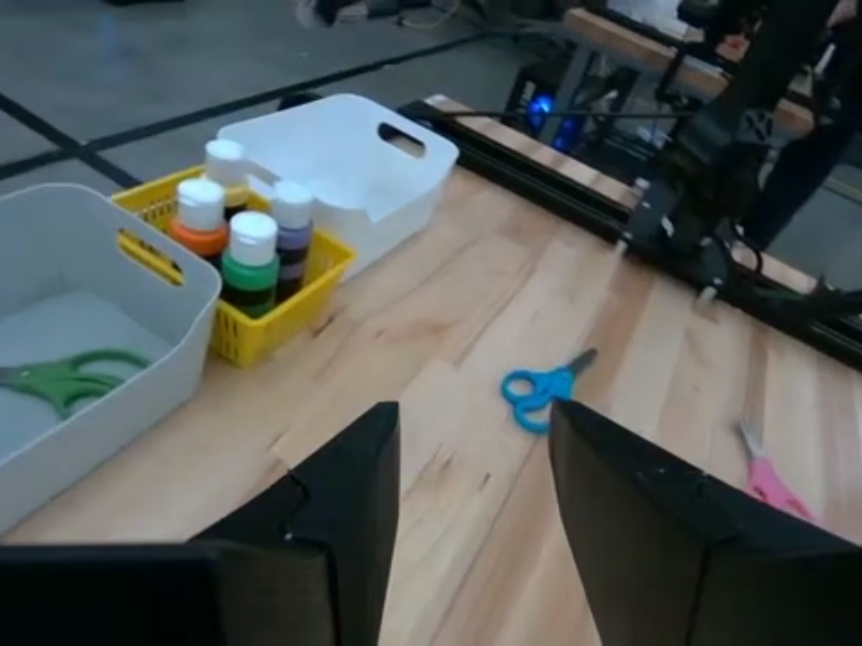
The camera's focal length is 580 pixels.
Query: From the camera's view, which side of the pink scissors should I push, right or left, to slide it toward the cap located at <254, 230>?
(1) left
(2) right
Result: 2
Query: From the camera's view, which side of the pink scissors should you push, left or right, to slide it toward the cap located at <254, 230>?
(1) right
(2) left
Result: 1
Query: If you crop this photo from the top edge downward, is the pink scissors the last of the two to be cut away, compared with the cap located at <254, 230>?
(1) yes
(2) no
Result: 1
